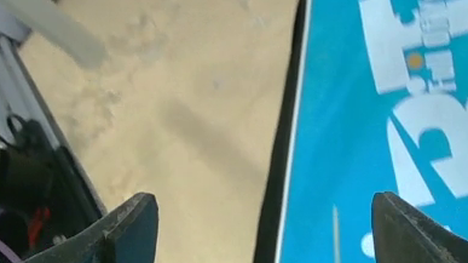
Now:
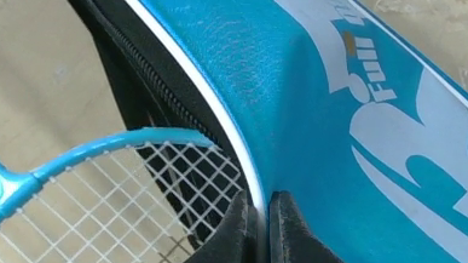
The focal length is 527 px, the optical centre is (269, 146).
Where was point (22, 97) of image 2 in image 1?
[187, 102]
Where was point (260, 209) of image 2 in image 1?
moved
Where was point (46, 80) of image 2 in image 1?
[208, 88]
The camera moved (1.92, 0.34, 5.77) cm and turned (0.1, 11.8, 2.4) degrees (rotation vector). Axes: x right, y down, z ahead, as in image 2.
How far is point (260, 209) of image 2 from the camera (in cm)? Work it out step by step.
Match in image 1: it moved, so can't triangulate
Estimated depth ≈ 12.7 cm
